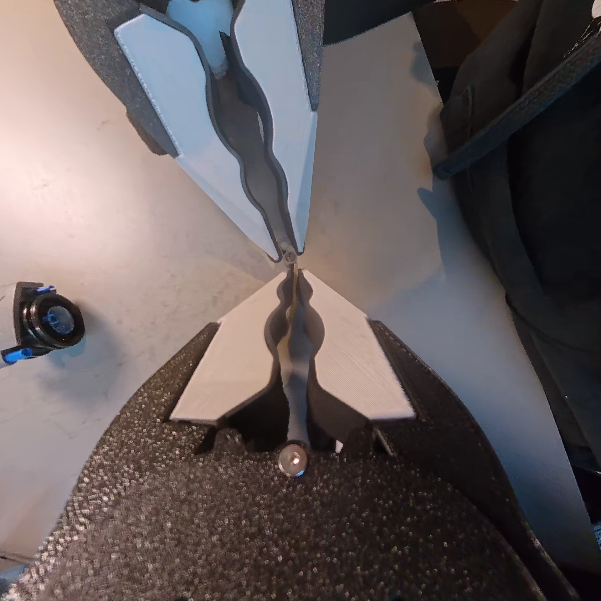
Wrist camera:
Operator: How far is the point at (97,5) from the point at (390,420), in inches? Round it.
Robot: 6 in
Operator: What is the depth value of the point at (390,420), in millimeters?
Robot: 64 mm
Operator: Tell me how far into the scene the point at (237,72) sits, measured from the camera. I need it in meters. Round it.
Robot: 0.10 m
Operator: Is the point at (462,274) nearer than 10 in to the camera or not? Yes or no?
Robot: Yes
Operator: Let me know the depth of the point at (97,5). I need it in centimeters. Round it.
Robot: 8 cm
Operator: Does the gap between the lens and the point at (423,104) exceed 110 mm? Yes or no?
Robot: Yes
